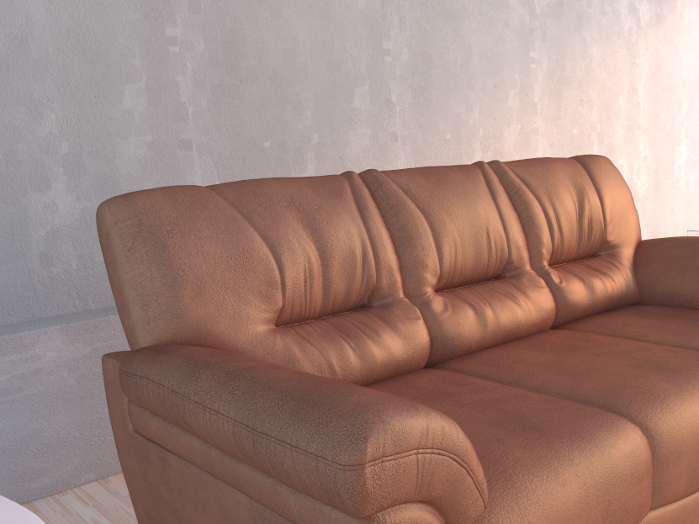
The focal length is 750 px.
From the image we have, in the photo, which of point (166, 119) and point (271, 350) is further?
point (166, 119)

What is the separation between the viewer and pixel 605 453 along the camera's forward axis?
4.69 ft

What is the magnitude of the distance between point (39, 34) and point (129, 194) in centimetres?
101

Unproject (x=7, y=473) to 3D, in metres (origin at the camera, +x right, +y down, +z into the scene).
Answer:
(-1.04, 0.64, 2.21)

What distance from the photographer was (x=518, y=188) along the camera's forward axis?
7.99 ft

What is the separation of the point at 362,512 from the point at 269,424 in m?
0.20

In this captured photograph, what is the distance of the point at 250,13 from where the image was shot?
285cm

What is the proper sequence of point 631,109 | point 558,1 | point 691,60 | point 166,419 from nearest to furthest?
point 166,419, point 558,1, point 631,109, point 691,60

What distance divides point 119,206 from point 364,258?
63cm

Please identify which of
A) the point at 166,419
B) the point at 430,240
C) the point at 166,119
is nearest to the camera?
the point at 166,419

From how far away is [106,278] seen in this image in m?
2.55

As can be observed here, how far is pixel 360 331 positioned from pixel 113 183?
1.18 m

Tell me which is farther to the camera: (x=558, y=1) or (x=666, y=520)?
(x=558, y=1)

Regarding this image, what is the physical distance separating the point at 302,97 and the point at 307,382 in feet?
6.70

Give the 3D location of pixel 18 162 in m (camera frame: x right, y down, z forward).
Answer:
(-1.05, -0.32, 2.33)

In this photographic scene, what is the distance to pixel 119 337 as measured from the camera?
242 centimetres

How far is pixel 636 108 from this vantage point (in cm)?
469

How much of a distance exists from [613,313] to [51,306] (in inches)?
72.6

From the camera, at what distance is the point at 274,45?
9.62ft

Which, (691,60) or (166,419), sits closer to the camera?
(166,419)

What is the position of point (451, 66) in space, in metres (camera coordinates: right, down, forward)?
(0.48, -0.93, 3.59)

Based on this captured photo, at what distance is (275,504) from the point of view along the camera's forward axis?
1.17 meters

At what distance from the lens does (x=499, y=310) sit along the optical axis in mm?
2118
